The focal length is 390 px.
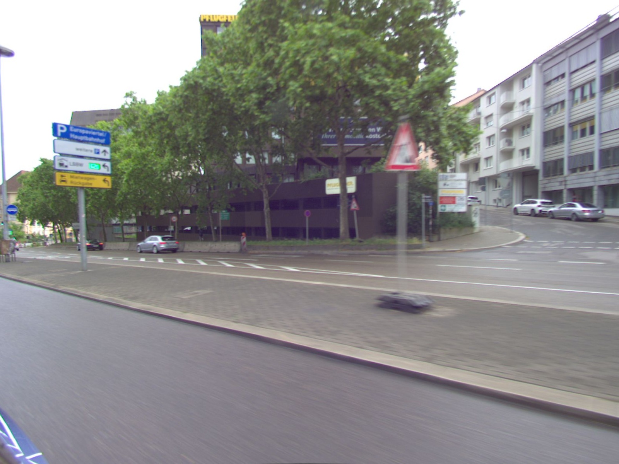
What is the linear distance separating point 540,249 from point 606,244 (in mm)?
3264

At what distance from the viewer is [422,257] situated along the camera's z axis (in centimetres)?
1895

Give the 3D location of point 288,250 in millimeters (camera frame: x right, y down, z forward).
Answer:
(-1456, 1248, 26854)

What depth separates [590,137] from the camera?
117 ft

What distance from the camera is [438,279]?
10.3m

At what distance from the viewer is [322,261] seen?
18.9 metres

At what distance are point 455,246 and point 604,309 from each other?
17.7 meters

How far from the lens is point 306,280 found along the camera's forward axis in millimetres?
10708

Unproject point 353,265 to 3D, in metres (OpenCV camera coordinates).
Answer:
(1.78, 1.32, 15.51)

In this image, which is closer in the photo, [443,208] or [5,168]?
[5,168]

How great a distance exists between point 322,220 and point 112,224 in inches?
2141

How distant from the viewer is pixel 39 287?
11631 mm

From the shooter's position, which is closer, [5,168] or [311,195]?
[5,168]

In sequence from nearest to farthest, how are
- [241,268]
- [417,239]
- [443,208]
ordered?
[241,268]
[417,239]
[443,208]

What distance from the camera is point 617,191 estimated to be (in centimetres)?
3467

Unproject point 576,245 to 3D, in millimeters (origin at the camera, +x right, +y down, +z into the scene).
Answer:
(13397, 654, 19362)

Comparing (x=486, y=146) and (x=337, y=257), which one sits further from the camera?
(x=486, y=146)

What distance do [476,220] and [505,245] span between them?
581 cm

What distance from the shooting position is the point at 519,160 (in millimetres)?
44217

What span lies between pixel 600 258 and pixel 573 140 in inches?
1131

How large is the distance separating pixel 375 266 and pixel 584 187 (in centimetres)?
3354

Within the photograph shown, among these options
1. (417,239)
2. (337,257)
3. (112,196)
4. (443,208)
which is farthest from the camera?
(112,196)

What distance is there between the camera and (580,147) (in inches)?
1459
